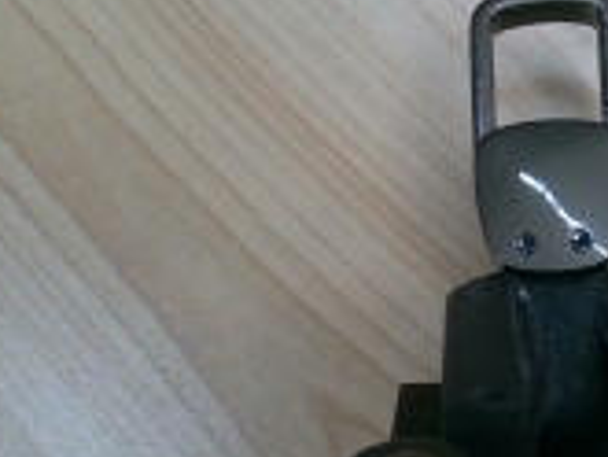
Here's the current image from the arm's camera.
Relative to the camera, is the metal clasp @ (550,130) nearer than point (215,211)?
yes

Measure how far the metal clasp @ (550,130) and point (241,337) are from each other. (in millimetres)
About 69 mm.

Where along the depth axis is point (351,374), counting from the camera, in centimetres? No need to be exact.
The depth is 13 cm.

